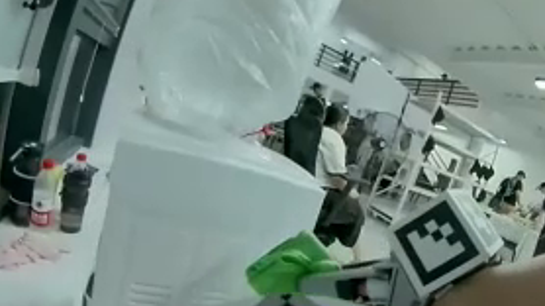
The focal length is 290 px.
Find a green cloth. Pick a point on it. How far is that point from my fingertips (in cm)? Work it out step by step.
Where the fingertips would meet: pixel (299, 286), depth ~ 11.0 cm
Green cloth: pixel (302, 257), depth ~ 31.0 cm
Forward = object depth - fingertip depth = 31.0 - 11.0 = 20.0 cm
Right of the fingertips ~ 1.8 cm
Down from the fingertips ~ 6.4 cm
Distance = sqrt(forward**2 + right**2 + down**2) = sqrt(20.0**2 + 1.8**2 + 6.4**2) = 21.1 cm
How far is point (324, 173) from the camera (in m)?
1.848
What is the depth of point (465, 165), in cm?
402.6
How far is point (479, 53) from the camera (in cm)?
361.8
